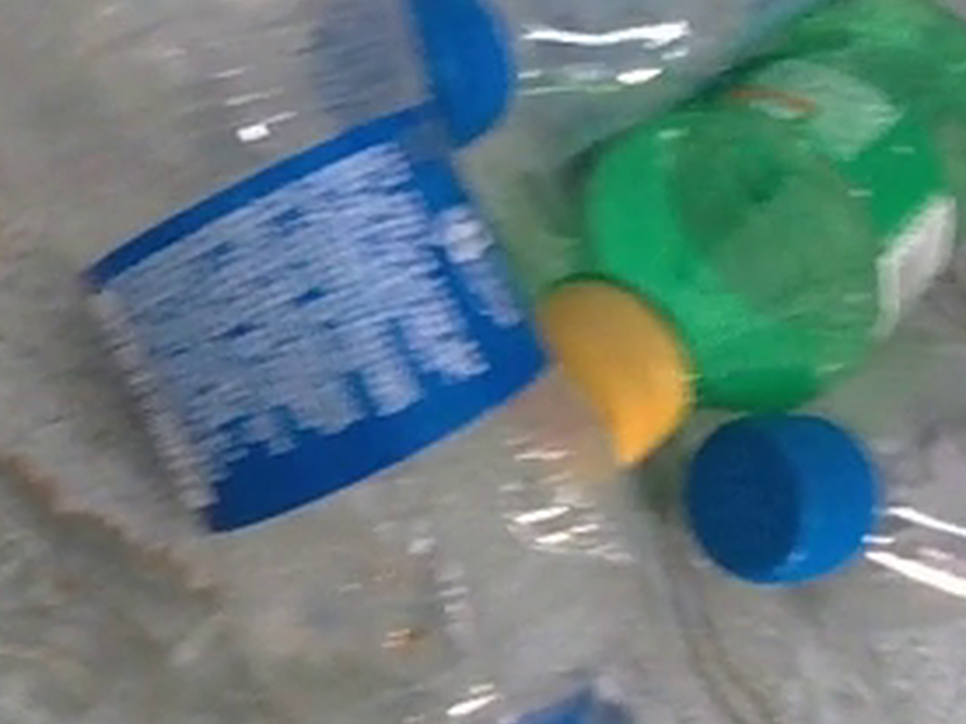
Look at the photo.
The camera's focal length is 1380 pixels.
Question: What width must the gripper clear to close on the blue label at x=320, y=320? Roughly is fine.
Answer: That'd be about 5 cm.

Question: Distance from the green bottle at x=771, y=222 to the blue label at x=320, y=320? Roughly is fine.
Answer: Looks like 10 cm.

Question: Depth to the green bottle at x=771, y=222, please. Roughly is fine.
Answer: Estimated at 24 cm.

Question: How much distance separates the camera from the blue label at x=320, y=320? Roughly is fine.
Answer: Close to 18 cm.

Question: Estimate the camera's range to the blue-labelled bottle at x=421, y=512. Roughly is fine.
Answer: Maybe 18 cm.

